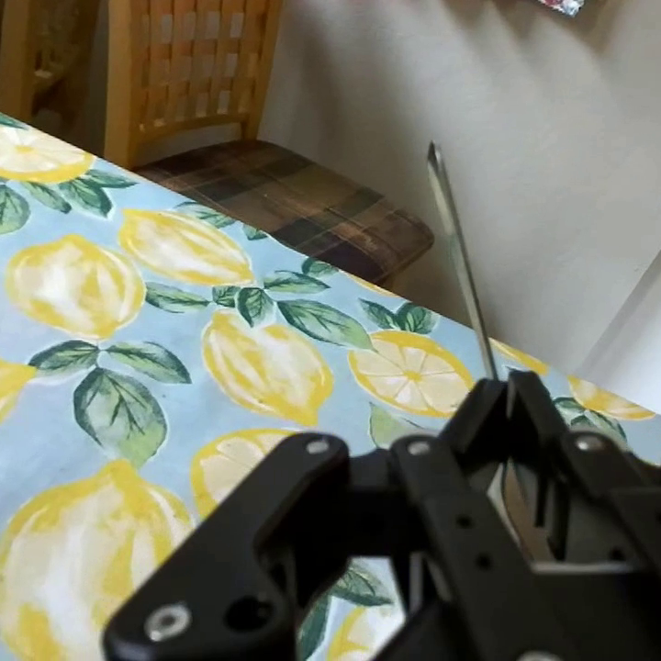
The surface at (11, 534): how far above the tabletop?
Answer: 0 mm
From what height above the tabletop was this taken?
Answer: 240 mm
